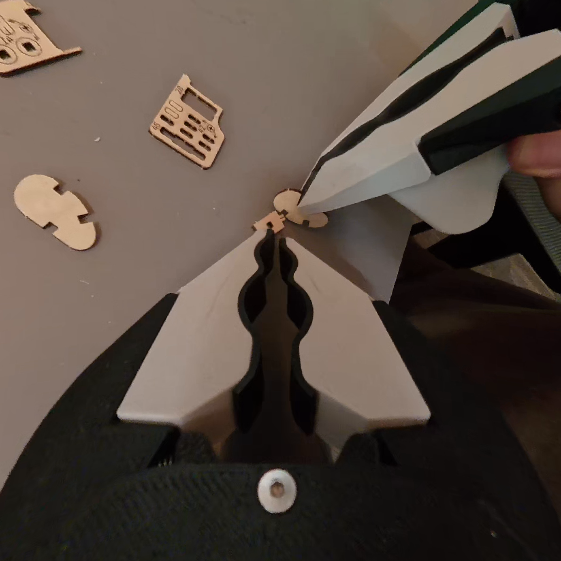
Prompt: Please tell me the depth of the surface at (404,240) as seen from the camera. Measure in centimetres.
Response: 21.6

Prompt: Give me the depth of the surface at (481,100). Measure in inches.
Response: 3.5

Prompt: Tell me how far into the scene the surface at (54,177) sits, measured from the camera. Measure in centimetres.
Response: 11.4

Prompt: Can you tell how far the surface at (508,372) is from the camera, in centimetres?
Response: 18.9

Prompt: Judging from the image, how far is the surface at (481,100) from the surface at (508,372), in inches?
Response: 6.3

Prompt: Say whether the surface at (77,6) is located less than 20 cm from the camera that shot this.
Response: Yes.

